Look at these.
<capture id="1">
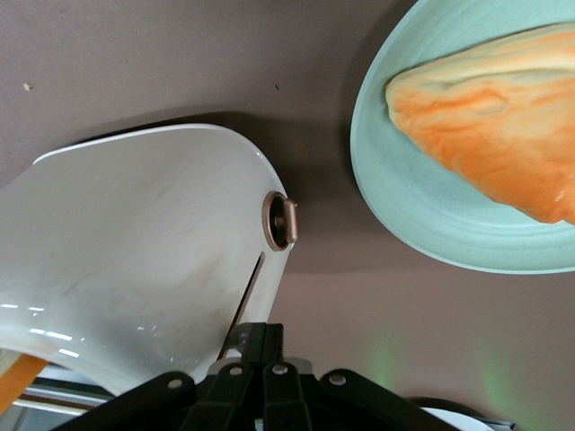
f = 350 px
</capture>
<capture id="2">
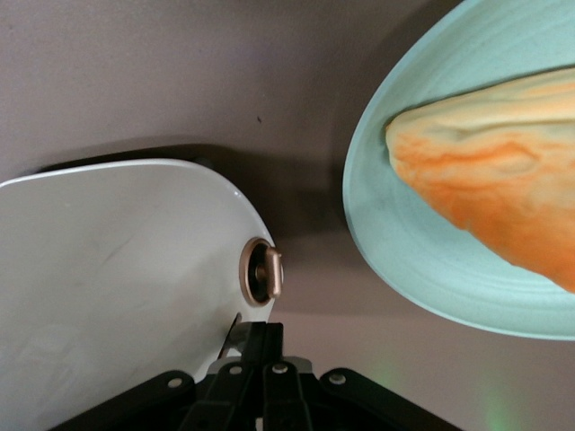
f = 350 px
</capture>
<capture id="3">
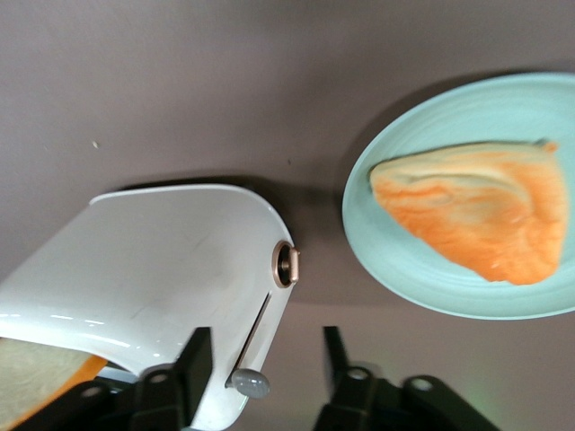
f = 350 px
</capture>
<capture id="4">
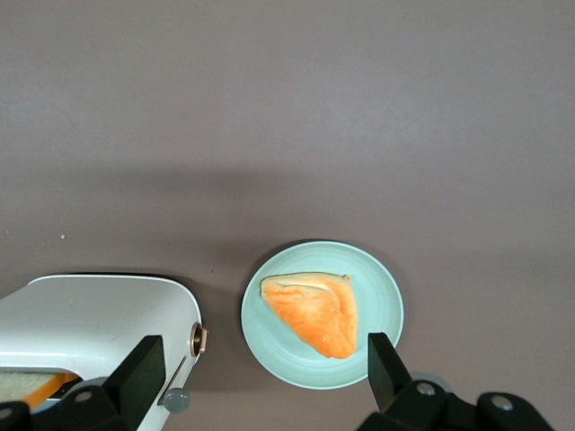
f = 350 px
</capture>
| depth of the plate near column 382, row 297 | 43.5 cm |
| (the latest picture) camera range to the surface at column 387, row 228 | 42.9 cm |
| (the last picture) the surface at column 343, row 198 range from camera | 42.3 cm |
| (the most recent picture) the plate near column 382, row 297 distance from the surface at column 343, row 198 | 13.5 cm |
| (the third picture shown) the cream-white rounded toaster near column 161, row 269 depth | 22.5 cm |
